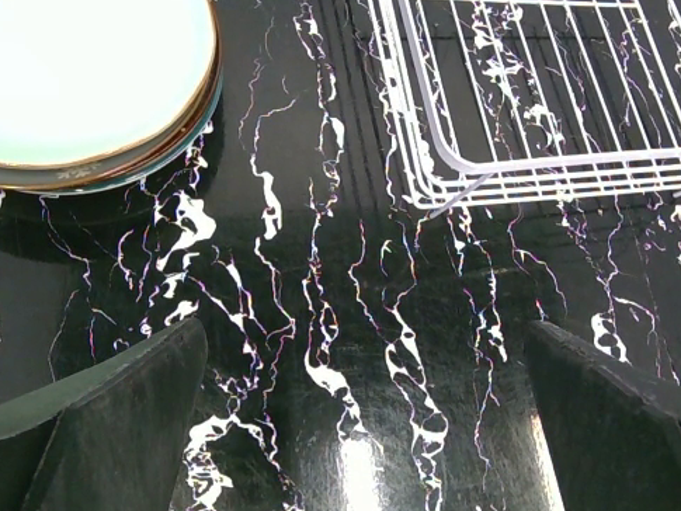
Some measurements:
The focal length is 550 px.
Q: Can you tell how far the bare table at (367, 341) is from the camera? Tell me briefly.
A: Somewhere near 37.2 cm.
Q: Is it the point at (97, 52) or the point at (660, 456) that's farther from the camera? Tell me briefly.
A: Probably the point at (97, 52).
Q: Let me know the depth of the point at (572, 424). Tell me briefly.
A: Roughly 11.3 cm from the viewpoint.
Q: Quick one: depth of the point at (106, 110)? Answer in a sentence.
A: The depth is 32.7 cm.
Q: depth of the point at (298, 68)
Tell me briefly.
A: Maybe 44.0 cm.
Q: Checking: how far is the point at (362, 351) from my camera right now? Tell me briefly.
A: Approximately 36.9 cm.
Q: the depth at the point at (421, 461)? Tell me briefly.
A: 35.1 cm or so.
